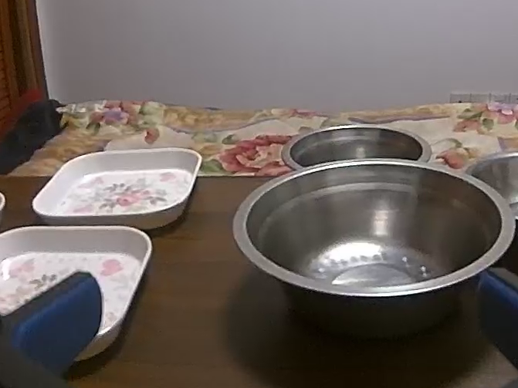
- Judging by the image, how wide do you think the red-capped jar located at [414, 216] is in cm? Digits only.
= Not visible.
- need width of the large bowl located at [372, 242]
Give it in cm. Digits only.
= 14.8
